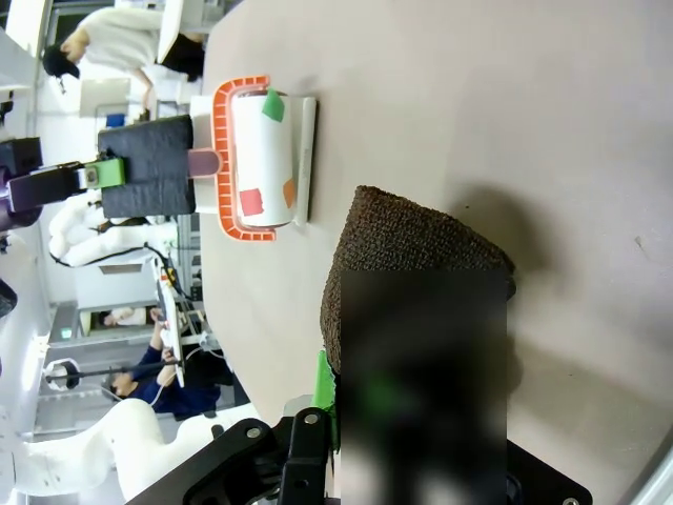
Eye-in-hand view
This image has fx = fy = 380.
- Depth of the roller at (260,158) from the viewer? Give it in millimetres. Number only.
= 285
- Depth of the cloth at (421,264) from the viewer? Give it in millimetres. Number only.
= 121
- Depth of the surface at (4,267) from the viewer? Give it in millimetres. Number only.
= 2892
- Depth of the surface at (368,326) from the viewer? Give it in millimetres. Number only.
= 115
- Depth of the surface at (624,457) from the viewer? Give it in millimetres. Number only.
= 111
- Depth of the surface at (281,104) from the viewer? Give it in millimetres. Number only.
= 279
